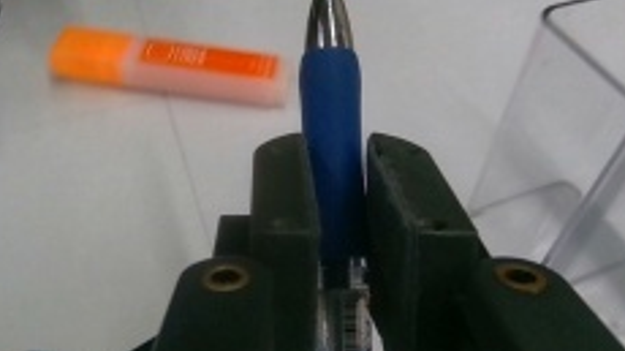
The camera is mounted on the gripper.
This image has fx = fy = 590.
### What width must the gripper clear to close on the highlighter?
Approximately 24 millimeters

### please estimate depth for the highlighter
Approximately 279 millimeters

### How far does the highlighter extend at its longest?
Approximately 113 millimeters

